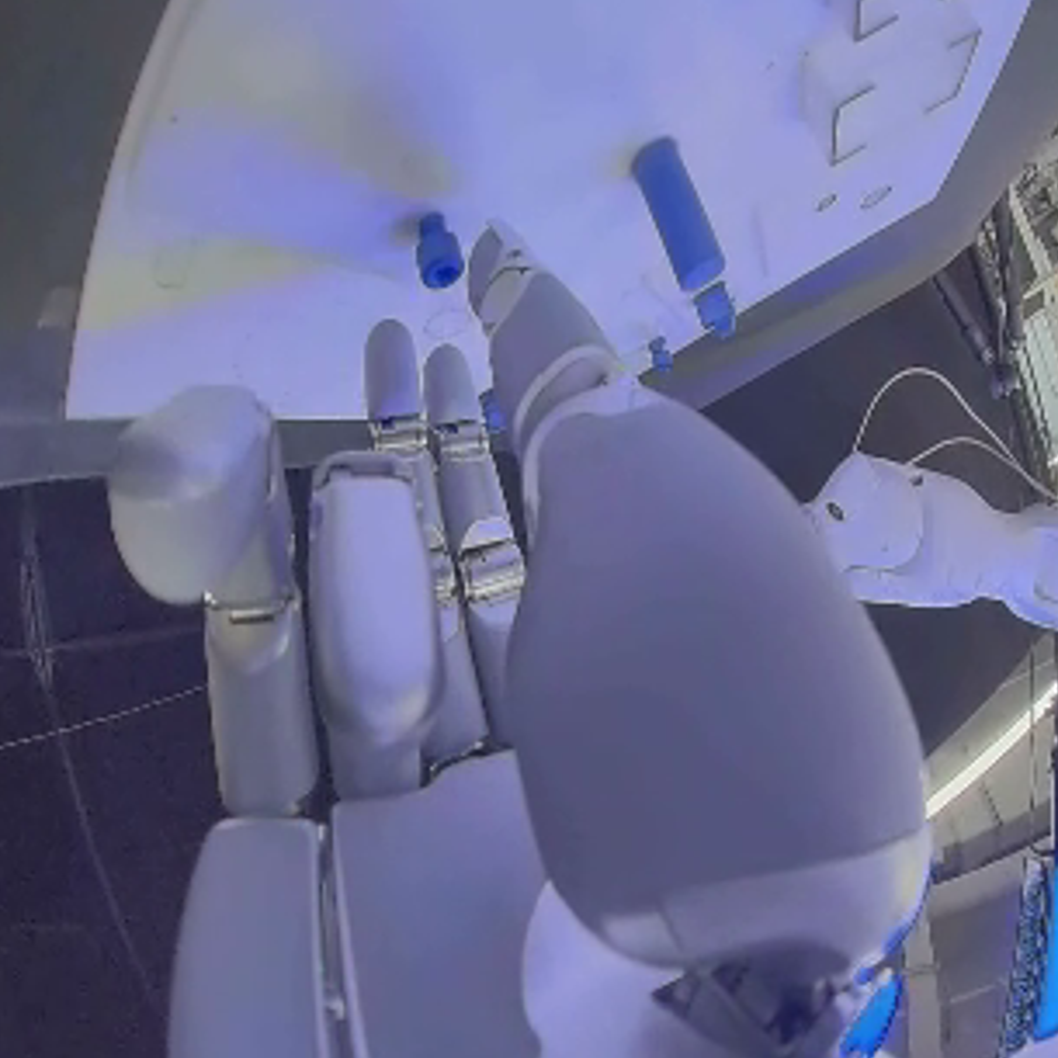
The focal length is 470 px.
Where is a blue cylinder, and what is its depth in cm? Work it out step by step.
Position in the image: (685, 227)
Edges: (649, 146), (707, 283)
Size in pixels = sqrt((707 - 649)^2 + (283 - 146)^2) = 149 px
True size: about 4.3 cm
Distance = focal length * true size / size in pixels = 470 * 4.3 / 149 = 13.6 cm
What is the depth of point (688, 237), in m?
0.130
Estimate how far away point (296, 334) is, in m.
0.165
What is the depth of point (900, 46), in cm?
11.3
